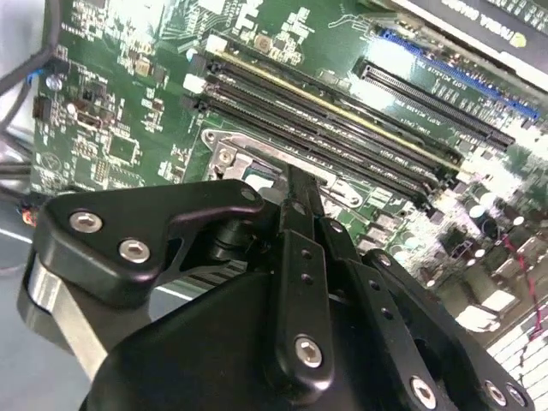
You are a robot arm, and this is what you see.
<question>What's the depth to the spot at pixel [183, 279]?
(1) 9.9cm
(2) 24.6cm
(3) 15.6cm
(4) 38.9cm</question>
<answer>(2) 24.6cm</answer>
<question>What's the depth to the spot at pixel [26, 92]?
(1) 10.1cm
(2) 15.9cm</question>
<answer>(2) 15.9cm</answer>
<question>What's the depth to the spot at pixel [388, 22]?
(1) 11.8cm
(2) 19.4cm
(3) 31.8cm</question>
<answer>(1) 11.8cm</answer>
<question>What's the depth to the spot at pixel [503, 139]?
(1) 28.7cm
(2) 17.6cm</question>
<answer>(2) 17.6cm</answer>
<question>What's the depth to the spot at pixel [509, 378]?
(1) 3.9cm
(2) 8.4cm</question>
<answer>(2) 8.4cm</answer>
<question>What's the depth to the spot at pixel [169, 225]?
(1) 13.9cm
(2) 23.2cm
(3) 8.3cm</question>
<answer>(3) 8.3cm</answer>
